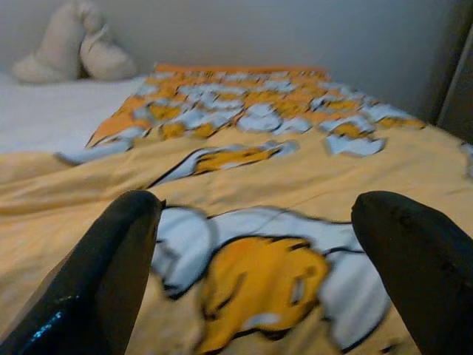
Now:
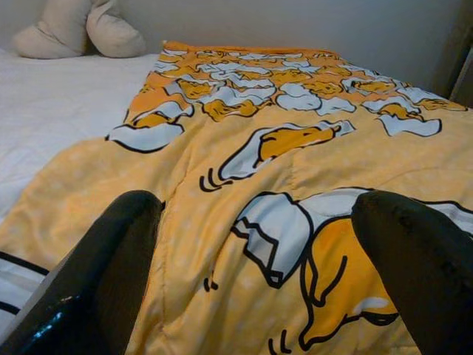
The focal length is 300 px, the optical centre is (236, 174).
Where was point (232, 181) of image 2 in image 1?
hidden
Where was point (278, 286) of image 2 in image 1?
[175, 300]
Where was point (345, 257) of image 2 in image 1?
[242, 274]
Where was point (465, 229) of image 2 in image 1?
hidden
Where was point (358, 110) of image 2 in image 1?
[311, 130]
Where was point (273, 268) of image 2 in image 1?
[171, 283]
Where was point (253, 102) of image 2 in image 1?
[215, 123]
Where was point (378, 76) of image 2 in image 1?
[353, 93]
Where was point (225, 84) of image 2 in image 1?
[194, 106]
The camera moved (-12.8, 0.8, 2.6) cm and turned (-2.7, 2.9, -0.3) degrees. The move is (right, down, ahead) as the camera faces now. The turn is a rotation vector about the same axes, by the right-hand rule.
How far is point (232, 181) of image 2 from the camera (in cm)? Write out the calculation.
Same point in image 1: hidden, so can't triangulate
Estimated depth ≈ 38.5 cm
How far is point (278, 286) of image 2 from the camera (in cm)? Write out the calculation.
Same point in image 1: (175, 300)
Lens distortion: small
Without the rotation = (175, 300) rotated by (2.7, -2.9, 0.3) degrees = (160, 285)
Shift in x = 160 - 278 = -118 px
Pixels from centre = 160 - 236 = -76 px
Depth = (focal length * move right - pixels from centre * move ahead) / shift = (300 * (-12.8) - (-76) * 2.6) / (-118) = (-3840 - (-197.6)) / (-118) = -3642.4 / (-118) = 30.9 cm
